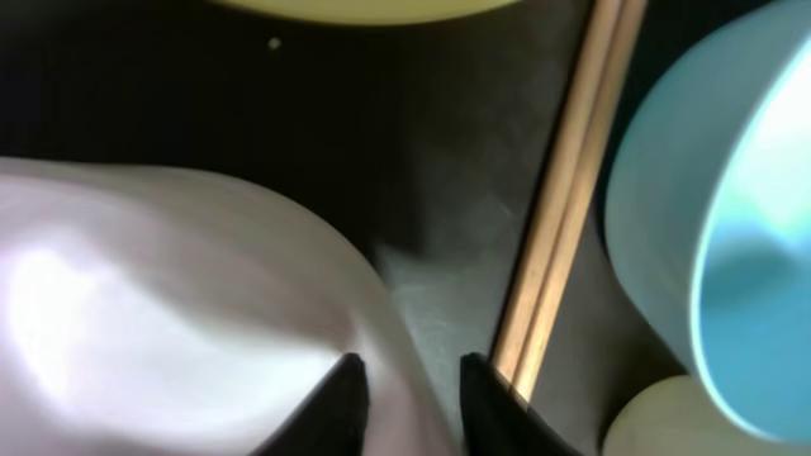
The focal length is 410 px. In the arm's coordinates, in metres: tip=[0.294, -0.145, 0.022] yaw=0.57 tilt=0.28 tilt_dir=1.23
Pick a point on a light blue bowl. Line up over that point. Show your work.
Light blue bowl: pixel (707, 209)
Going straight down, the gripper lands at: (393, 342)
Gap right in the picture ≈ 0.053 m
Gap up in the picture ≈ 0.042 m
Picture right, in the arm's axes = (cos(yaw), sin(yaw)) = (cos(0.57), sin(0.57)) = (0.842, 0.540)
Picture up, in the arm's axes = (-sin(yaw), cos(yaw)) = (-0.540, 0.842)
Move = gap right × picture right + gap up × picture up = 0.053 × (0.842, 0.540) + 0.042 × (-0.540, 0.842) = (0.022, 0.064) m
Target = tip + move = (0.294, -0.145) + (0.022, 0.064) = (0.316, -0.081) m
Length of the move = √(0.022² + 0.064²) = 0.068 m
Lined up before the move (within 0.02 m)? 0.068 ≥ 0.02, so no
